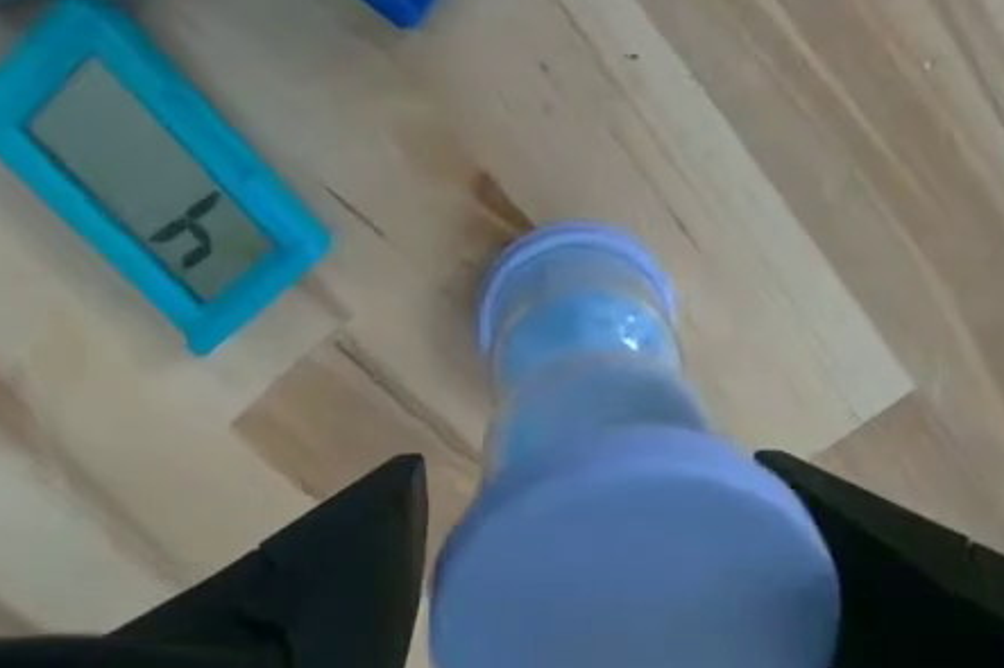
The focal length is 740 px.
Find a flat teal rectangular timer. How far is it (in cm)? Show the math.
Position in the image: (137, 166)
Endpoints: (85, 239), (211, 106)
Size in pixels = sqrt((211 - 85)^2 + (239 - 106)^2) = 183 px
Physical size ≈ 3.7 cm
Distance from the camera = focal length * physical size / size in pixels = 740 * 3.7 / 183 = 15.0 cm
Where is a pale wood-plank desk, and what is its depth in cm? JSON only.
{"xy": [973, 173], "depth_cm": 15.8}
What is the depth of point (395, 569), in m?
0.086
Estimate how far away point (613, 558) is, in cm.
7.3
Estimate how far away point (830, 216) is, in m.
0.161
